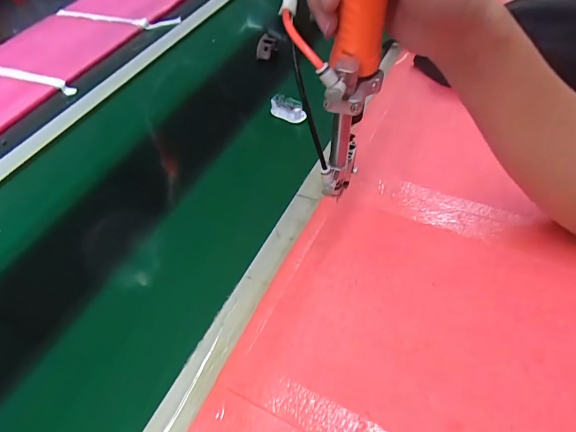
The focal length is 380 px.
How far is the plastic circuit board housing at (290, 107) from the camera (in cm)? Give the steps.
Edges: (270, 102), (306, 117)
Real size ≈ 5.8 cm
Apparent size = √((306 - 270)² + (117 - 102)²) = 39 px
Distance from the camera = focal length · real size / apparent size = 380 · 5.8 / 39 = 56.5 cm
